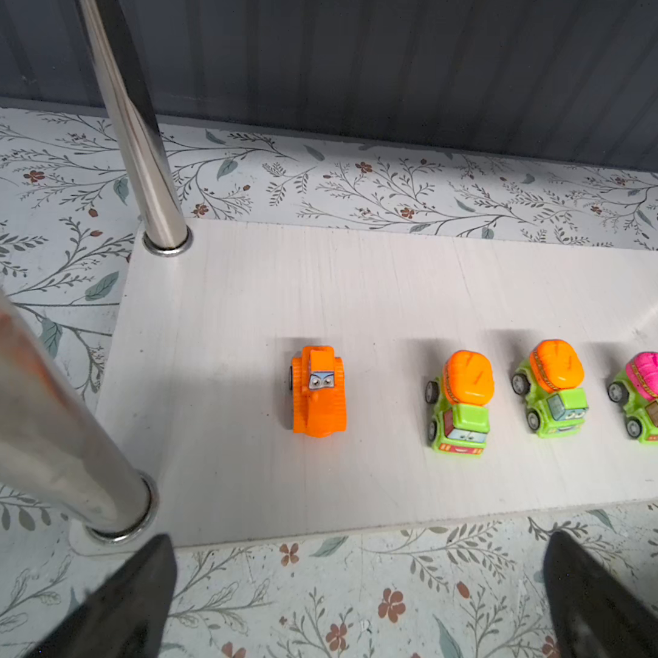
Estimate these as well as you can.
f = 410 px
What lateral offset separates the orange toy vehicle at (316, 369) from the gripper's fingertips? Left 0.020m
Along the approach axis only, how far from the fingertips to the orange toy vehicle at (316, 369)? 0.119m
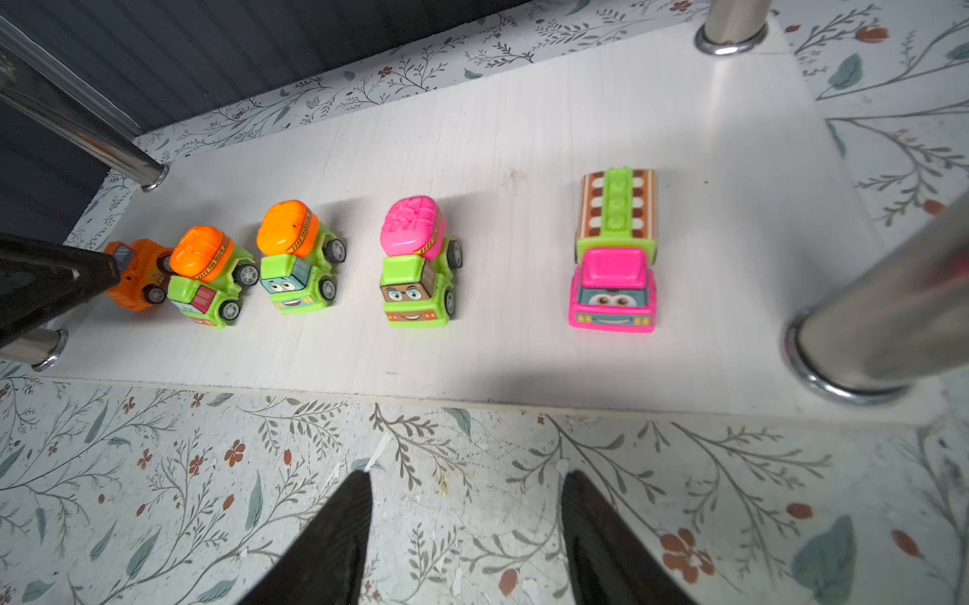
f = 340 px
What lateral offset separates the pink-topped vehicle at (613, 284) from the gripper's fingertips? Right 0.049m
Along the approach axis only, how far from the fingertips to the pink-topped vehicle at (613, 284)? 0.038m
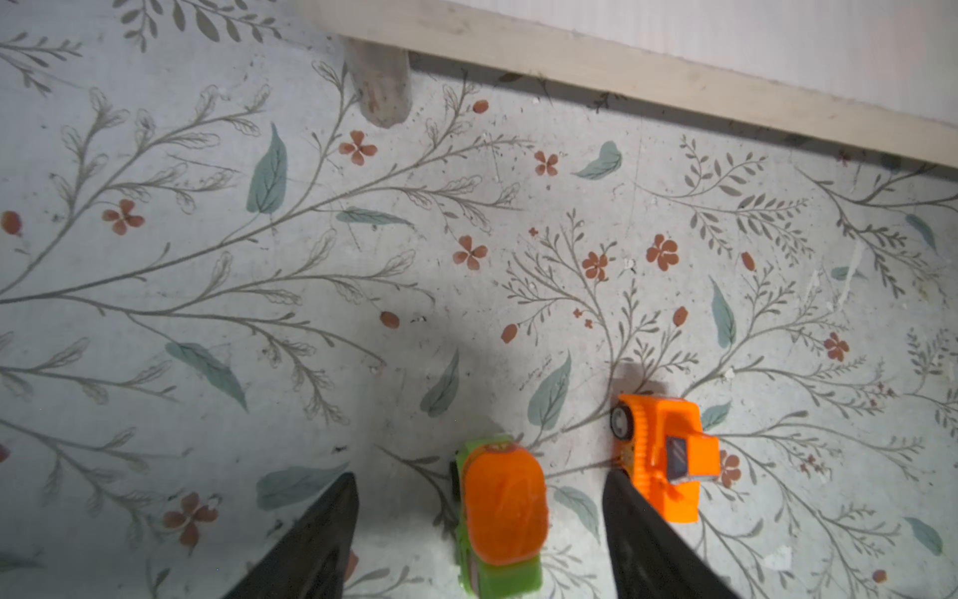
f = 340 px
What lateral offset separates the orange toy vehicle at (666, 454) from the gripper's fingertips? Right 0.070m
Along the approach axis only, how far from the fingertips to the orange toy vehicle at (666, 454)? 0.024m
